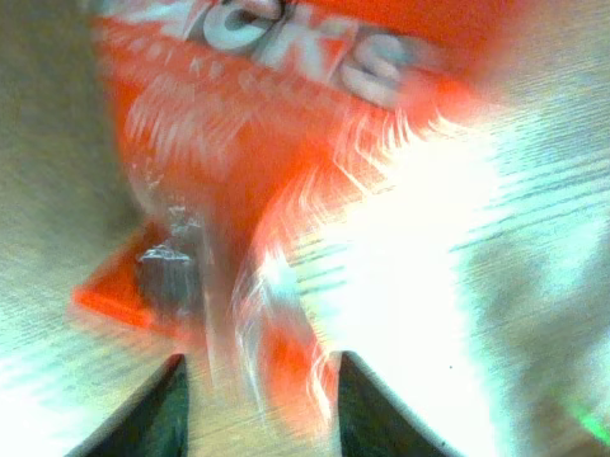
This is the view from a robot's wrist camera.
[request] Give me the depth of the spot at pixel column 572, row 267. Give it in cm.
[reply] approx. 27.9 centimeters
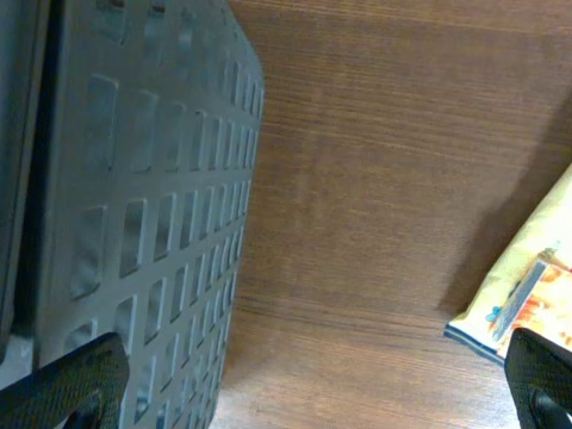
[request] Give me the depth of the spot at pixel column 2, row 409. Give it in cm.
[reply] approx. 6.5 centimeters
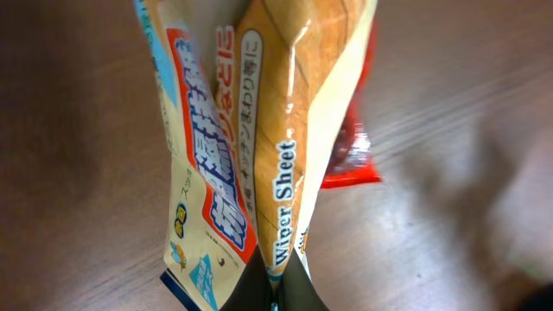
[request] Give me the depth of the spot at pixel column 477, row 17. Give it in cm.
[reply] approx. 30.3 centimeters
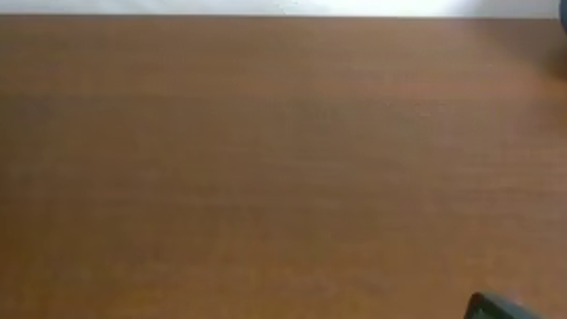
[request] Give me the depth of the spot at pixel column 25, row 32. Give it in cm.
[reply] approx. 56.3 centimeters
